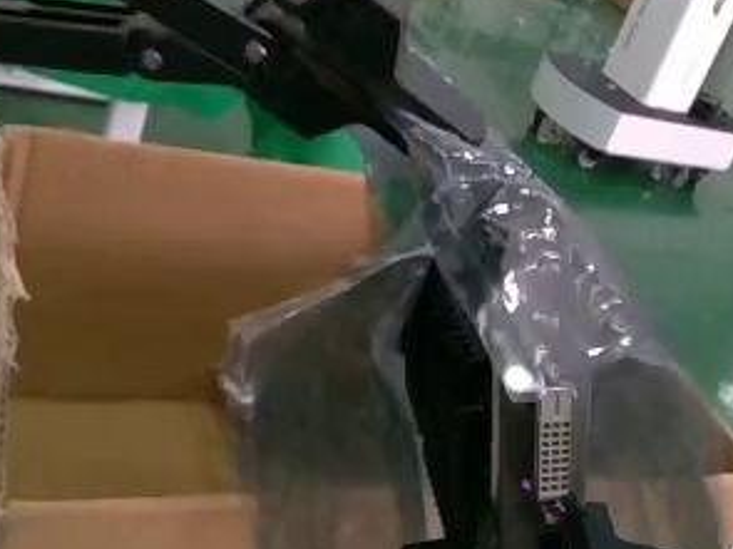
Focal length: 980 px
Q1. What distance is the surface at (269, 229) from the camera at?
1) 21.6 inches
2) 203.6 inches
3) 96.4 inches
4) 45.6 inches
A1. 1)

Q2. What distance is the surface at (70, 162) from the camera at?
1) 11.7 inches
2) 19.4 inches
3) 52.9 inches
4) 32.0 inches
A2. 2)

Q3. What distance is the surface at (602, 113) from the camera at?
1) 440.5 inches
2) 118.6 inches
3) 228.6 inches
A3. 2)

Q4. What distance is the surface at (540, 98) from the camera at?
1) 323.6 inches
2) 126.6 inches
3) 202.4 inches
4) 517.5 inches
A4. 2)

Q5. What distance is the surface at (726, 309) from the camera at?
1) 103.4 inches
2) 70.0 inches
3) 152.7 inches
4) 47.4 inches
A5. 1)

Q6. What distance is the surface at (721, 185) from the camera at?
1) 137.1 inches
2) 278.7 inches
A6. 1)

